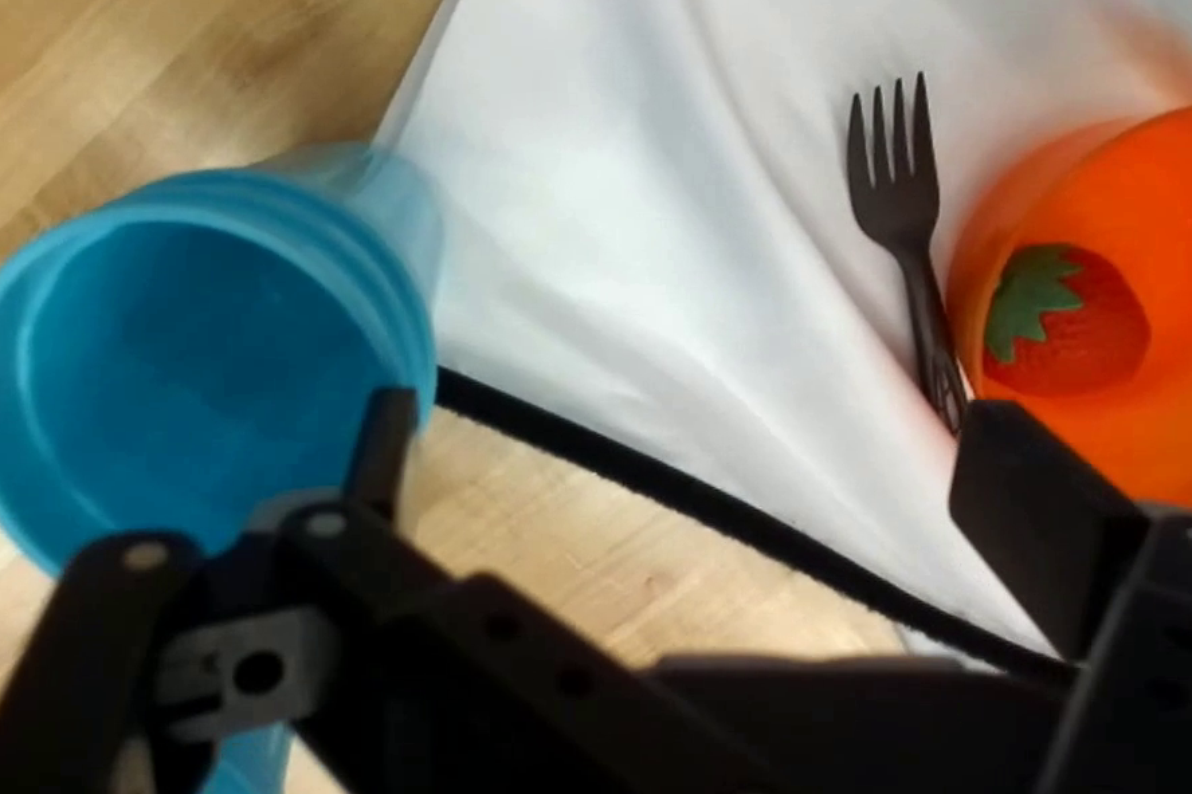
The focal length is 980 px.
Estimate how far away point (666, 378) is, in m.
0.310
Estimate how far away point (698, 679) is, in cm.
9.3
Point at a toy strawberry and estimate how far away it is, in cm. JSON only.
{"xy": [1074, 345], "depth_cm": 27.1}
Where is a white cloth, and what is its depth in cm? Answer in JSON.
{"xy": [620, 165], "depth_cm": 29.0}
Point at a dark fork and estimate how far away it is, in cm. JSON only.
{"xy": [900, 199], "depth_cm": 29.5}
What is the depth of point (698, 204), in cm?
29.4
